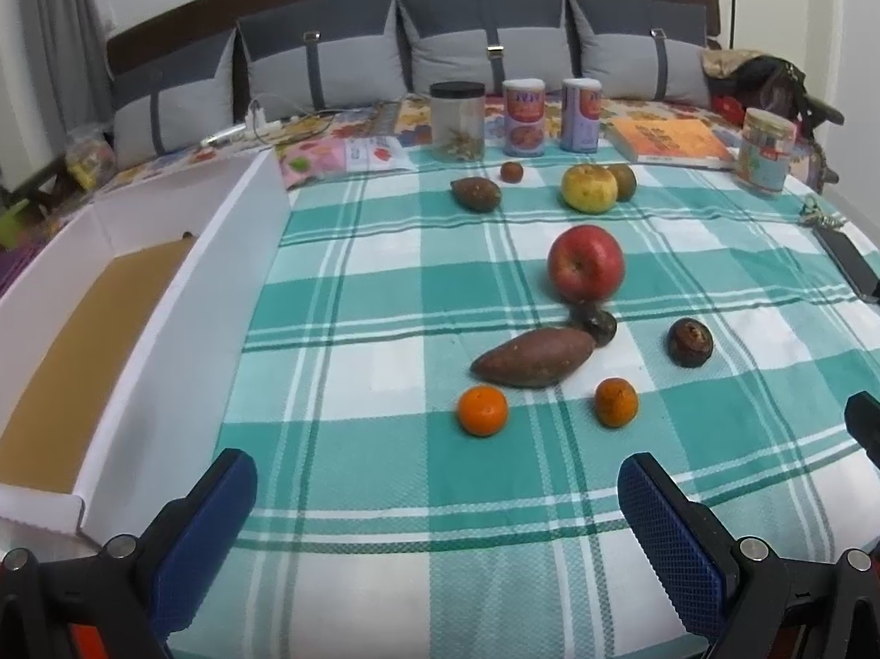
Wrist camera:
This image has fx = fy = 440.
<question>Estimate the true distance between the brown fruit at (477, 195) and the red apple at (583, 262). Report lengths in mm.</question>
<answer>192 mm</answer>
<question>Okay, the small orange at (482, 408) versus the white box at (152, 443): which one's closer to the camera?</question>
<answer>the white box</answer>
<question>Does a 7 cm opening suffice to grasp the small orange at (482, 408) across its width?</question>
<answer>yep</answer>
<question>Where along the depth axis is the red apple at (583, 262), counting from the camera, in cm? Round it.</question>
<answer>33 cm</answer>
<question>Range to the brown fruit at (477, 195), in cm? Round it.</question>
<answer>48 cm</answer>
